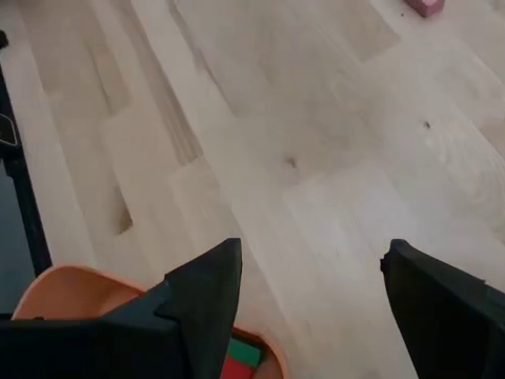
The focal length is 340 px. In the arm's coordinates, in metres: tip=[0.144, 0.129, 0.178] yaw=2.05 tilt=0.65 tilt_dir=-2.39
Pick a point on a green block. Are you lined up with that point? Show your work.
Green block: at (243, 353)
Where the gripper would land if it went straight down: (342, 270)
Gap right in the image ≈ -0.077 m
Gap up in the image ≈ -0.064 m
Image right, in the arm's axes = (cos(yaw), sin(yaw)) = (cos(2.05), sin(2.05)) = (-0.461, 0.887)
Image up, in the arm's axes = (-sin(yaw), cos(yaw)) = (-0.887, -0.461)
Move = gap right · image right + gap up · image up = -0.077 · (-0.461, 0.887) + (-0.064) · (-0.887, -0.461) = (0.092, -0.039) m
Target = tip + move = (0.144, 0.129) + (0.092, -0.039) = (0.236, 0.090) m
Length of the move = √(0.092² + (-0.039)²) = 0.100 m
Lined up (within 0.02 m)? 0.100 ≥ 0.02, so no
